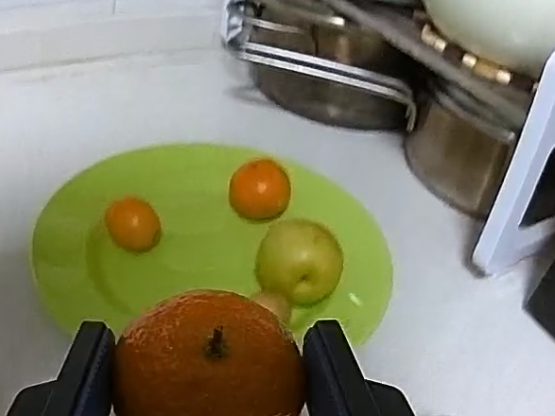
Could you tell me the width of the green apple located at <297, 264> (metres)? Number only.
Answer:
0.048
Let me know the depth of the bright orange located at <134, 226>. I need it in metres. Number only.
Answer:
0.349
